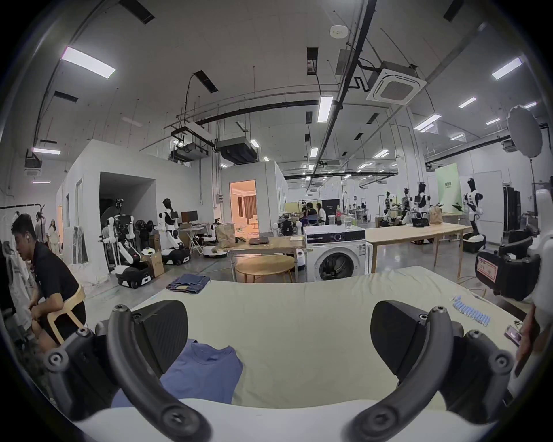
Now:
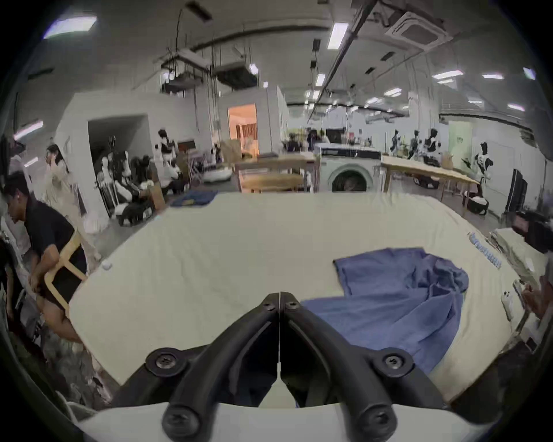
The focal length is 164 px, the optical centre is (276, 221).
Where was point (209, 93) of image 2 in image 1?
[213, 167]
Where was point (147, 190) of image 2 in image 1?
[148, 257]
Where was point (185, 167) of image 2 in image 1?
[186, 239]
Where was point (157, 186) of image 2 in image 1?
[158, 254]
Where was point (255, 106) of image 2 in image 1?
[254, 182]
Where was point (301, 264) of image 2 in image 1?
[266, 360]
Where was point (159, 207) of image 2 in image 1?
[159, 276]
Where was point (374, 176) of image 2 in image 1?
[360, 255]
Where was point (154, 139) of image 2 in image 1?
[159, 207]
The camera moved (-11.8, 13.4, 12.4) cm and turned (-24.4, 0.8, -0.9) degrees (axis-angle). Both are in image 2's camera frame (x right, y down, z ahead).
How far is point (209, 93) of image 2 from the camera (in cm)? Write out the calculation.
Same point in image 1: (213, 167)
Lens distortion: too large to triangulate
Estimated depth ≈ 438.8 cm
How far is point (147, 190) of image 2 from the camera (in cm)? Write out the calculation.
Same point in image 1: (148, 257)
Lens distortion: too large to triangulate
Estimated depth ≈ 224.5 cm
